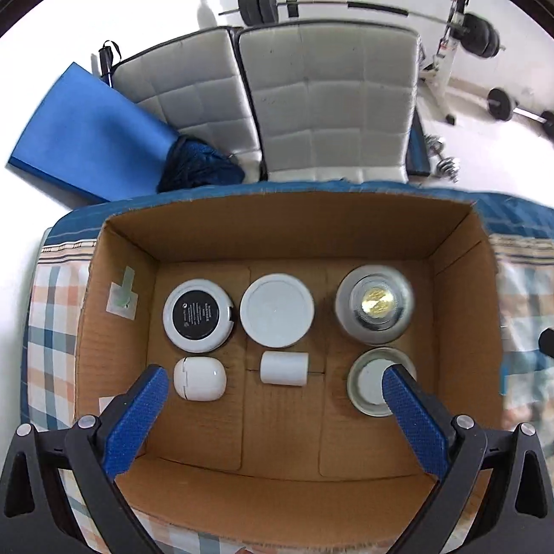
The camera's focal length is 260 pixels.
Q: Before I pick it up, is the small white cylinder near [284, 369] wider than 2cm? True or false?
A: True
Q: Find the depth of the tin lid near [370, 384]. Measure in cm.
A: About 21.2cm
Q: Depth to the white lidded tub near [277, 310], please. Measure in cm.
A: About 23.2cm
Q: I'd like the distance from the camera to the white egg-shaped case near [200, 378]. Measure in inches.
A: About 9.3in
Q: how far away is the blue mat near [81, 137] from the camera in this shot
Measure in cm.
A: About 39.8cm
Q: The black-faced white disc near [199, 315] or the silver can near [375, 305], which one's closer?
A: The silver can
